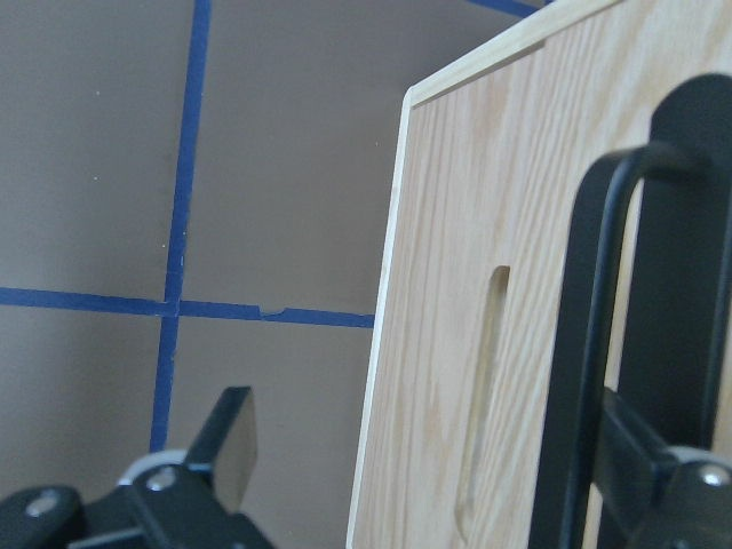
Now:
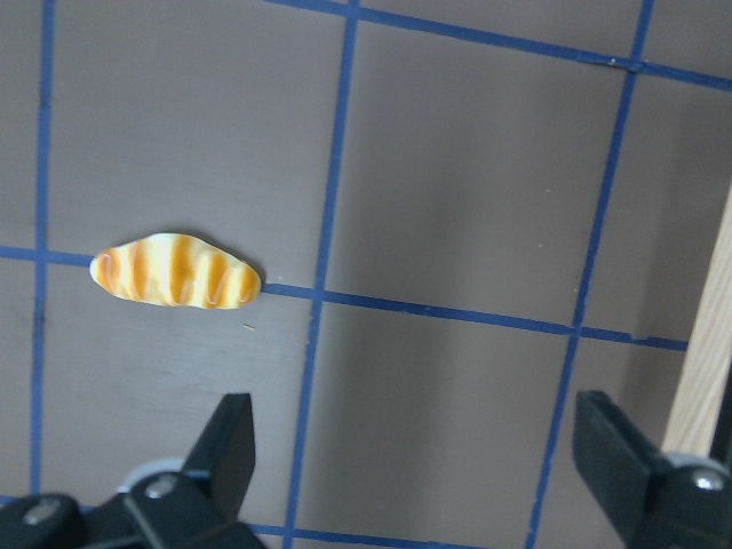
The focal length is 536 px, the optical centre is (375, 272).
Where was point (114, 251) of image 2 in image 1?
out of view
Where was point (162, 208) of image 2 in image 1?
out of view
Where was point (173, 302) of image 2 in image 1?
out of view
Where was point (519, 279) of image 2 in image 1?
[65, 232]
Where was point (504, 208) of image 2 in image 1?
[22, 119]
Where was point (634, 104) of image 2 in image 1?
out of view
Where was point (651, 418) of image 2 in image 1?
[305, 424]
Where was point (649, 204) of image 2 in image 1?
[258, 119]
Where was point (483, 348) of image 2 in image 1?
[16, 344]
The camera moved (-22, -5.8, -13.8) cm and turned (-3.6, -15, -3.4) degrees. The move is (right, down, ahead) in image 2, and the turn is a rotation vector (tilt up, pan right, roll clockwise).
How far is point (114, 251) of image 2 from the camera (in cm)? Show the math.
In image 1: out of view, so can't triangulate
Depth by eye ≈ 43.0 cm
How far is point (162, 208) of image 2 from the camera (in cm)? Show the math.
In image 1: out of view, so can't triangulate
Depth by eye ≈ 45.1 cm
